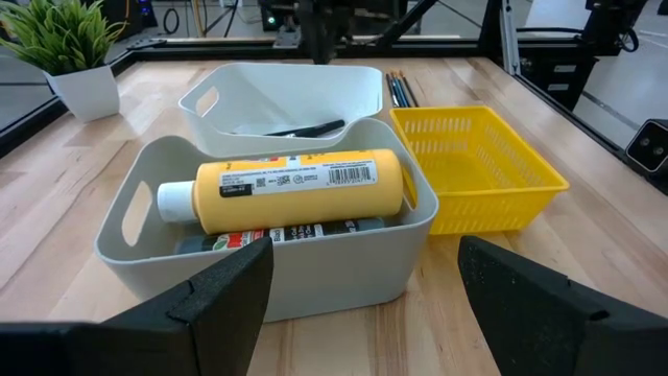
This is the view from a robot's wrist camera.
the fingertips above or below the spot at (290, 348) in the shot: Above.
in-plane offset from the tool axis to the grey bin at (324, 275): Left: 0.018 m; down: 0.061 m.
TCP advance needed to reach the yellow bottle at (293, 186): 0.113 m.
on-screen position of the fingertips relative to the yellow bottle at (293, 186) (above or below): Below.
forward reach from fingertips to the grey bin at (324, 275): 0.077 m.
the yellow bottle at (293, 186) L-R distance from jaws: Left: 0.039 m.
